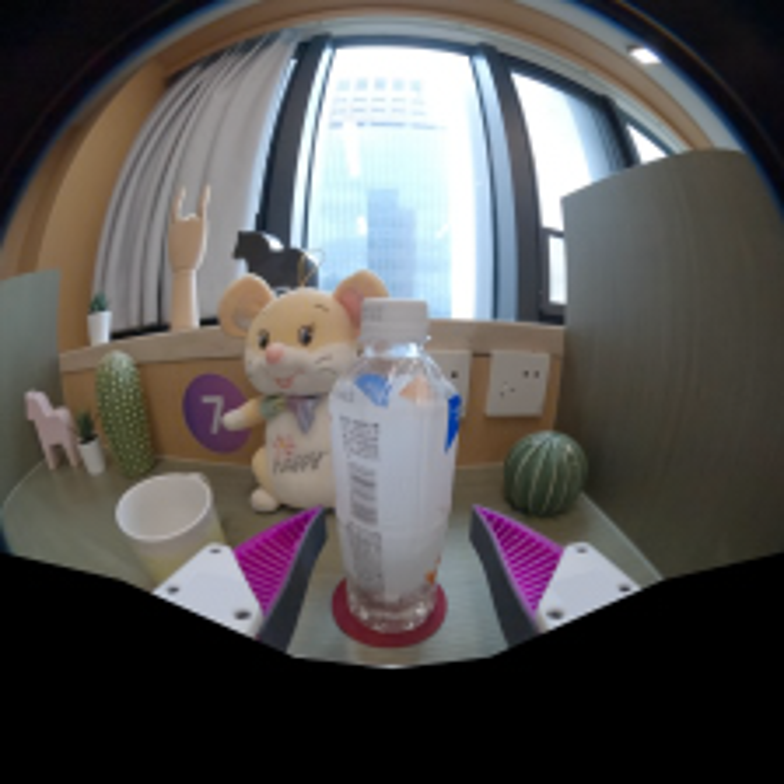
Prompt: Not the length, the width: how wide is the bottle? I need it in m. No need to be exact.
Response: Approximately 0.06 metres.

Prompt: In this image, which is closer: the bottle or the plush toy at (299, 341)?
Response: The bottle.

